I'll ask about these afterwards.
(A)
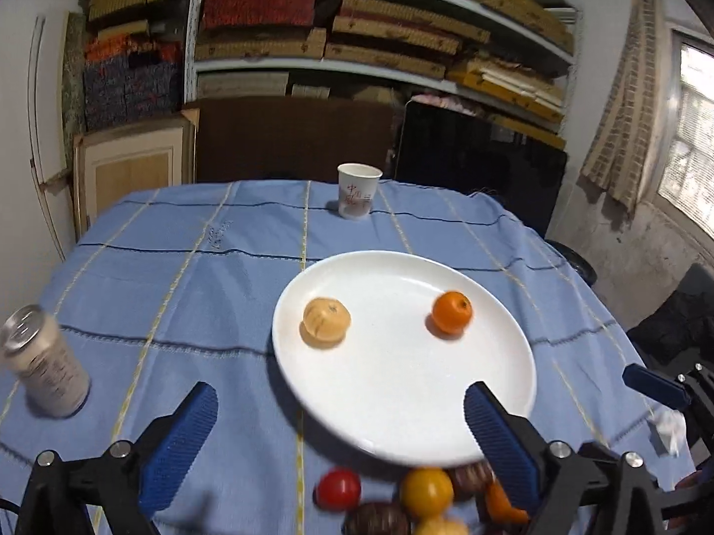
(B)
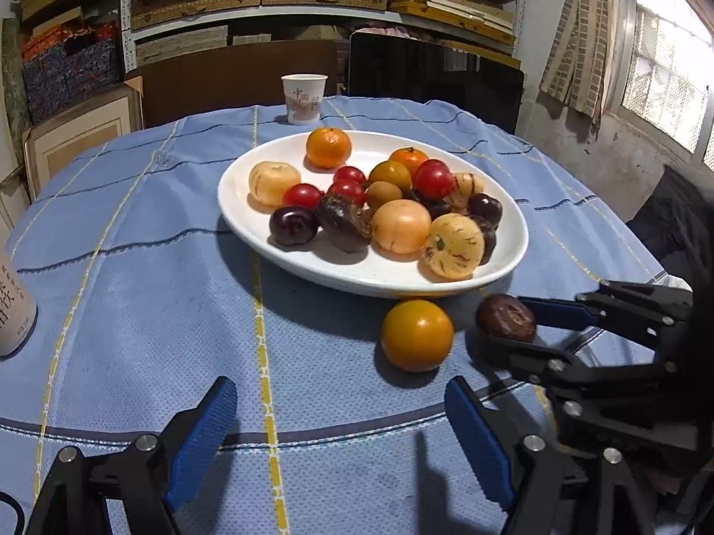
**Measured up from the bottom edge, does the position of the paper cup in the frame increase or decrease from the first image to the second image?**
Increase

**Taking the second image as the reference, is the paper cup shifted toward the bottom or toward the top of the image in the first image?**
Toward the bottom

